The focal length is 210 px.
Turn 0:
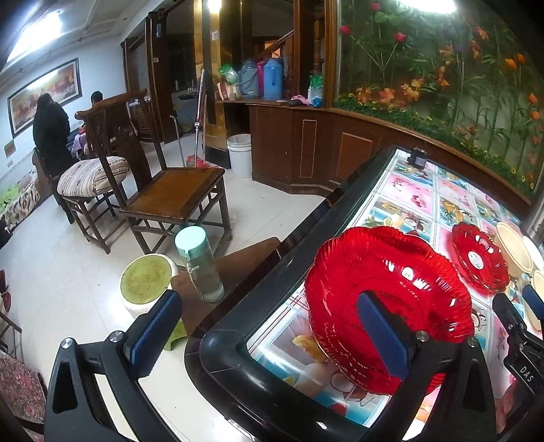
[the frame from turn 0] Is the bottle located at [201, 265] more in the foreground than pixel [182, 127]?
Yes.

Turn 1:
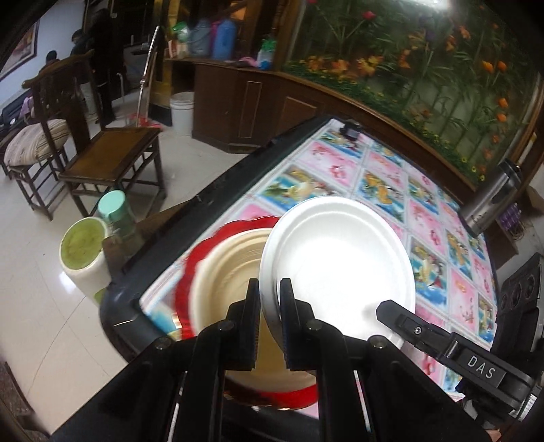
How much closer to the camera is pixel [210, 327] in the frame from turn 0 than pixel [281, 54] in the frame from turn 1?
83 centimetres.

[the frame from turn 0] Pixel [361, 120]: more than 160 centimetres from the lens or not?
No.

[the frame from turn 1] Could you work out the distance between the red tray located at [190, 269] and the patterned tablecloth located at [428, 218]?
55 centimetres.

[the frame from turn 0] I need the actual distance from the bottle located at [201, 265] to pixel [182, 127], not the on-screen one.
372 centimetres.

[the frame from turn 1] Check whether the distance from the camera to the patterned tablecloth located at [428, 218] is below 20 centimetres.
No.

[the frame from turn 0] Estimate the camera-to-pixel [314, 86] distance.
117 centimetres.

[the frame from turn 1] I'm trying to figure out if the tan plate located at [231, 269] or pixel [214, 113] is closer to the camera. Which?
The tan plate located at [231, 269].

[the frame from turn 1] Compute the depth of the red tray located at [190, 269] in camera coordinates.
18 centimetres.

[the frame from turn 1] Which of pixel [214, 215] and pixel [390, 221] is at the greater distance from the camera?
Pixel [390, 221].

